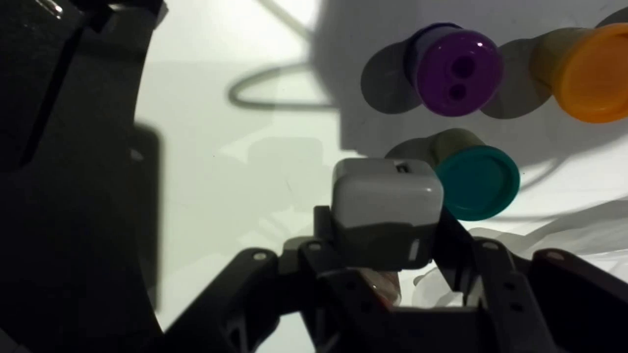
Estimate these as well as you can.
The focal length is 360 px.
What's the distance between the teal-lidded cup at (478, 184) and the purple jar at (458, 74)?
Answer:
3.0 inches
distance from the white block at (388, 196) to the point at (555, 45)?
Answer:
5.9 inches
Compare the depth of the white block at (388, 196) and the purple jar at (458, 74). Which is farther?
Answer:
The purple jar
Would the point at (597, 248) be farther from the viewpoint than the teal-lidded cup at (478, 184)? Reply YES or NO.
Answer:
YES
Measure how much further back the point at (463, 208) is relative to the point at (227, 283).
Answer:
5.1 inches
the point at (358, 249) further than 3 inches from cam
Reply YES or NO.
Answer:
YES
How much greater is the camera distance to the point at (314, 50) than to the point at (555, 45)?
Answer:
1.5 inches
